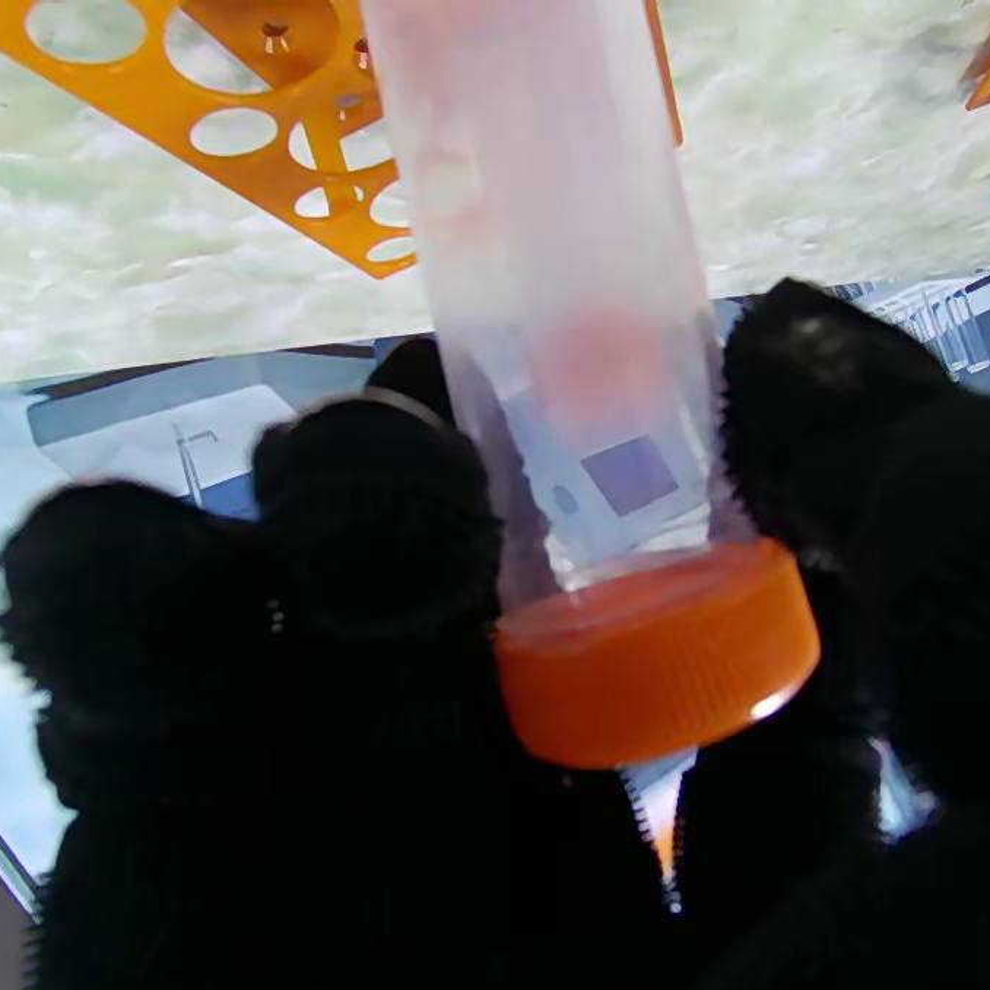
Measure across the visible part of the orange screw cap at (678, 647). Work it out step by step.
Actual size ≈ 3.6 cm
Edge pixels: (505, 700), (811, 607)
Size in pixels = √((811 - 505)² + (700 - 607)²) = 320 px
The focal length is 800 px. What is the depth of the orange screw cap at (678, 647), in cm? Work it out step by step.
Depth = focal length × actual size / size in pixels = 800 × 3.6 / 320 = 9.0 cm
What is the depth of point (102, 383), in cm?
50.8
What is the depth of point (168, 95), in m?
0.14
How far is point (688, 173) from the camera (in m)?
0.37
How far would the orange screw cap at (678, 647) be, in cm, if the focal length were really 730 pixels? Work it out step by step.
Depth = focal length × actual size / size in pixels = 730 × 3.6 / 320 = 8.2 cm
